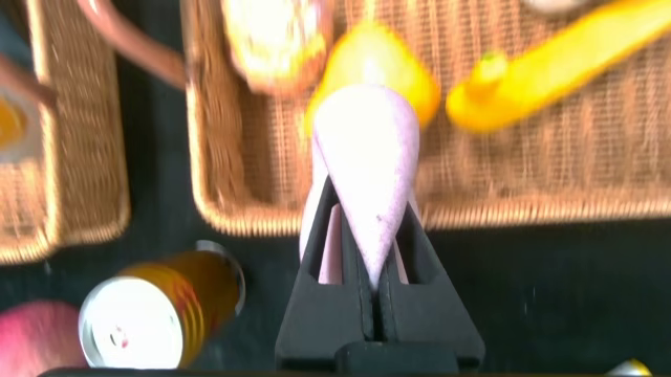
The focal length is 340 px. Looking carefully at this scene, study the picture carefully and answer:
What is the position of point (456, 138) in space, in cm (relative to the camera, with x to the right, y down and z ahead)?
(8.9, -3.8, 24.5)

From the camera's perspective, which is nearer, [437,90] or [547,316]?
[437,90]

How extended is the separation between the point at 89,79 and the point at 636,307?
426mm

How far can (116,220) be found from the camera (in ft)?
0.88

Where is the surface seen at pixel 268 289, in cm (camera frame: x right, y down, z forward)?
(-5.1, 7.7, 26.9)

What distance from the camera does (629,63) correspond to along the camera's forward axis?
9.11 inches

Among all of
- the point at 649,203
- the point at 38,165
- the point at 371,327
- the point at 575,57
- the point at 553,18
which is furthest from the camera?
the point at 38,165

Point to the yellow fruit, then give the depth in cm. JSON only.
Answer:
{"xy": [379, 64], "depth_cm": 18.6}

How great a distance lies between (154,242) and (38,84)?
0.14m

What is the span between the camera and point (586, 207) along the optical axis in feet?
0.58

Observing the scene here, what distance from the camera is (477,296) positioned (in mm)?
253

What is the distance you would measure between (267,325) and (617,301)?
0.853 ft

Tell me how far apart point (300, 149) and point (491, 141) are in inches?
5.46

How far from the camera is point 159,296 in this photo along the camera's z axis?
0.600 ft

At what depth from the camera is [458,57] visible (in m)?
0.24

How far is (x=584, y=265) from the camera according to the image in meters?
0.24

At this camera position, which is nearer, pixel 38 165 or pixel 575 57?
pixel 575 57

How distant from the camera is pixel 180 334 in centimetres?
18.3
